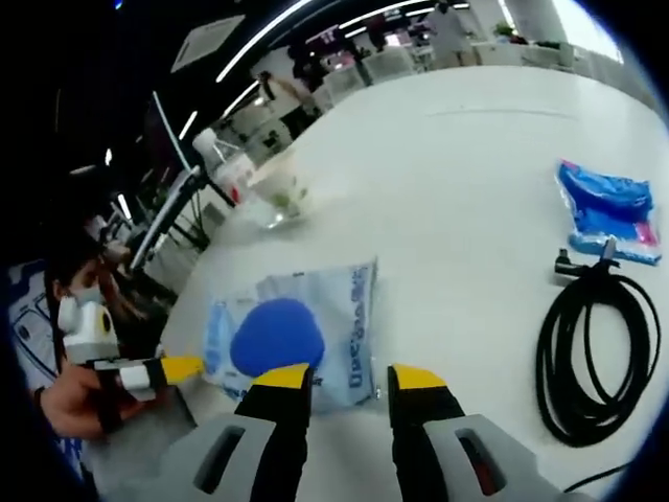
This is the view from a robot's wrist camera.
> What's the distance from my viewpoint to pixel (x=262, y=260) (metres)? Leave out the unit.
0.283
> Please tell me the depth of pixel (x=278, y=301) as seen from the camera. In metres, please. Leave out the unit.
0.187
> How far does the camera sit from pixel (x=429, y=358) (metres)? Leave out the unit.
0.122
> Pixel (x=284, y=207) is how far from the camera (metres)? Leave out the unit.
0.259
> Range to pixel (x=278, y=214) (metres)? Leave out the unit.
0.315
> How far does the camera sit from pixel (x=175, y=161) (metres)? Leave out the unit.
0.367
